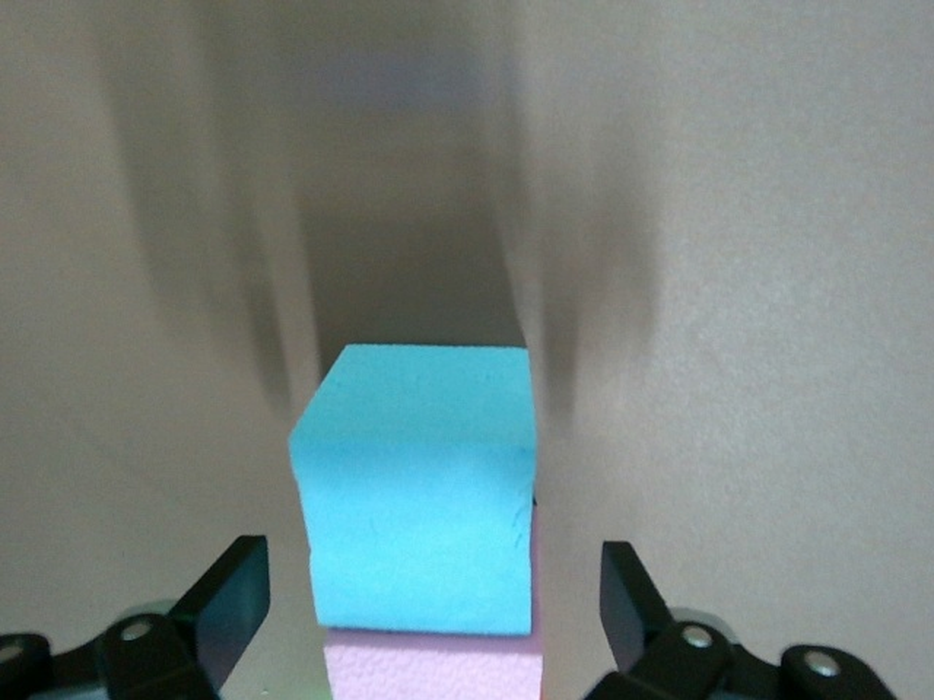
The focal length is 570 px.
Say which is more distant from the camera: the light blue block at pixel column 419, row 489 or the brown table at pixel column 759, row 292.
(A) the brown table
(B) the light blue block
(A)
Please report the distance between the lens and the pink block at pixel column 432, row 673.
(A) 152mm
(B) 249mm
(A)
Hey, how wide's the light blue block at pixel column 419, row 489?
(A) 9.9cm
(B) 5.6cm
(B)
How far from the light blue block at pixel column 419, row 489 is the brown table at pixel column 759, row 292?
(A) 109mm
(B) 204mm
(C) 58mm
(A)
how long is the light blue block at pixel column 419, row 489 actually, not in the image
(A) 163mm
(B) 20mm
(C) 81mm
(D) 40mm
(C)
